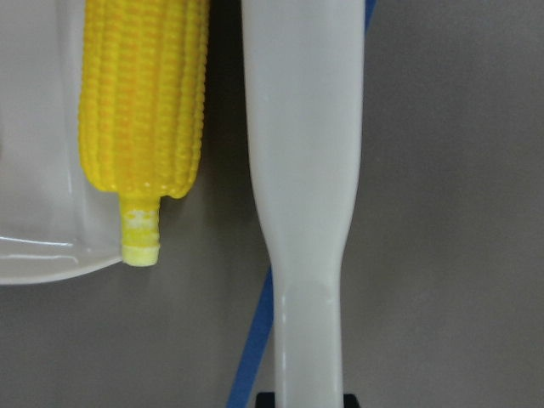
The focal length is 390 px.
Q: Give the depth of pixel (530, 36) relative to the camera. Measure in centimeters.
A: Roughly 16.7cm.
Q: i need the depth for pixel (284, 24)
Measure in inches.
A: Depth: 4.5in.
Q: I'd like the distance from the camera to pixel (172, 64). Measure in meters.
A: 0.154m from the camera.
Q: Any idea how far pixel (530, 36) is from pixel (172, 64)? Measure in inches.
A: Estimated: 6.0in.
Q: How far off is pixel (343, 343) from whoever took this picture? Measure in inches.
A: It's about 7.6in away.
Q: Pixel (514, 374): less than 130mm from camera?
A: Nope.
